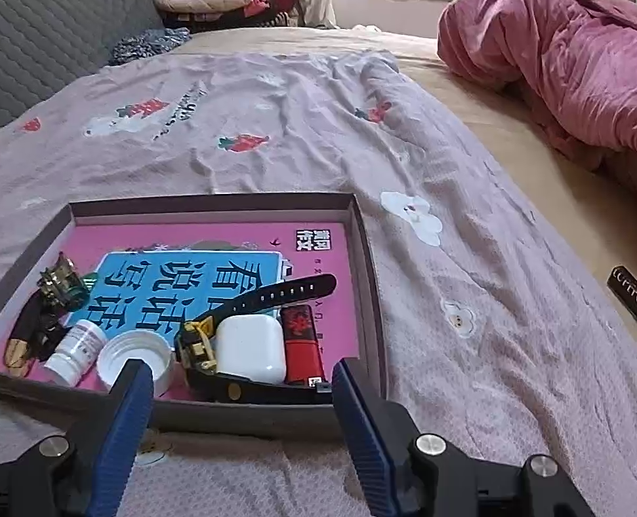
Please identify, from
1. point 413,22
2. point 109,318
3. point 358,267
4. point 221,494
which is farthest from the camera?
point 413,22

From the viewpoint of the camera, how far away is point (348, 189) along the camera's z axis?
44.7cm

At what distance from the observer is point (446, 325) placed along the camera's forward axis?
0.292 metres

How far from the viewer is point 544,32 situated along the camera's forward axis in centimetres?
61.8

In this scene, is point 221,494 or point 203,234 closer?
point 221,494

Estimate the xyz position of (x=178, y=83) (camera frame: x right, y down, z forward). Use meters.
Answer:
(-0.293, -0.388, 0.785)

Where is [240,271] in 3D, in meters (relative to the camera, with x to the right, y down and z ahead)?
(-0.065, 0.011, 0.332)

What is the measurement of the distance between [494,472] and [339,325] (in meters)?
0.212

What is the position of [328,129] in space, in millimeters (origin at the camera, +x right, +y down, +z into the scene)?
(19, -198, 600)

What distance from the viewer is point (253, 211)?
0.387 metres

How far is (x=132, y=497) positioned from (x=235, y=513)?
6.1 cm

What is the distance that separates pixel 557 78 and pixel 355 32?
1148 mm

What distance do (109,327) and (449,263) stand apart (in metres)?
0.295

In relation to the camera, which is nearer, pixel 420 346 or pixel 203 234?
pixel 420 346

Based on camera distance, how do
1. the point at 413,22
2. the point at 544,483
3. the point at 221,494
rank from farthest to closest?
the point at 413,22
the point at 221,494
the point at 544,483

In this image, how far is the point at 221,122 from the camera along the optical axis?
0.612m

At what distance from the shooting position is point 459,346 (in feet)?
0.931

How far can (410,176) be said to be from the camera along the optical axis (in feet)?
1.621

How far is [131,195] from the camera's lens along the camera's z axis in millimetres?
450

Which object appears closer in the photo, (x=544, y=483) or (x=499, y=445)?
(x=544, y=483)

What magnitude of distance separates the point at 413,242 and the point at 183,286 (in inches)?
8.12

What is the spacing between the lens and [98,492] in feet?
0.199

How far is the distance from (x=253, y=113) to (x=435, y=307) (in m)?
0.475
